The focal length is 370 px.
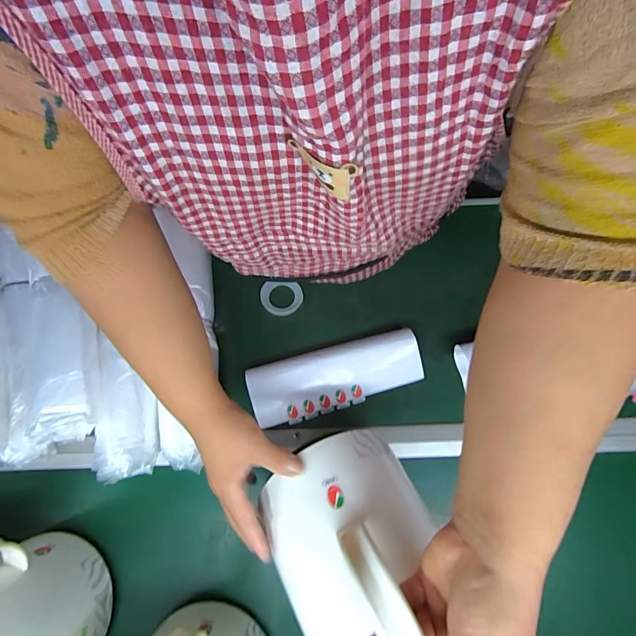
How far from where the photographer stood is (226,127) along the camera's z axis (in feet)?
0.701

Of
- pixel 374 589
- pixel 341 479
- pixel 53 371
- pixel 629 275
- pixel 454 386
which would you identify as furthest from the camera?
pixel 454 386

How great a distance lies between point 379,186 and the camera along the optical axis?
26.8cm

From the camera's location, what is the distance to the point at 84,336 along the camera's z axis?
0.451 meters

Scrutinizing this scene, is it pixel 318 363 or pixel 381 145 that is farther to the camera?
pixel 318 363

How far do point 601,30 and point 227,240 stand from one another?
265mm

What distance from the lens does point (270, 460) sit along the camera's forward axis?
0.337 meters

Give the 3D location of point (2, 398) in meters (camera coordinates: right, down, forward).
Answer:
(-0.369, 0.094, 0.431)

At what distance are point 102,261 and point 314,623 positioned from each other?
1.123 ft

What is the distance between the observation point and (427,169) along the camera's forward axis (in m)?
0.255

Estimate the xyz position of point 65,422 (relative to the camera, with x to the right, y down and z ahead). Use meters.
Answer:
(-0.282, 0.117, 0.411)

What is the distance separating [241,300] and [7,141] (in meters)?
0.328

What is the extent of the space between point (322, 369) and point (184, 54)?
14.69 inches

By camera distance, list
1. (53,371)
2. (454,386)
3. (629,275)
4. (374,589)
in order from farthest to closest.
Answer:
(454,386) → (53,371) → (374,589) → (629,275)

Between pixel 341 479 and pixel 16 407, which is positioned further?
pixel 16 407

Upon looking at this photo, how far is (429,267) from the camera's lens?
1.625 ft

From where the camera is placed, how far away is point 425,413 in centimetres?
50.4

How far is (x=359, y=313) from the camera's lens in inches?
21.00

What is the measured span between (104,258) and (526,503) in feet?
1.101

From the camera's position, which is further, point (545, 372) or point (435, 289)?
point (435, 289)

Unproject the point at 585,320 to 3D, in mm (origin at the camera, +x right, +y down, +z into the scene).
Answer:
(155, 2, 212)

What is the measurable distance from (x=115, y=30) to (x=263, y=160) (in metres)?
0.095

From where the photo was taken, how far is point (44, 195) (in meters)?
0.250
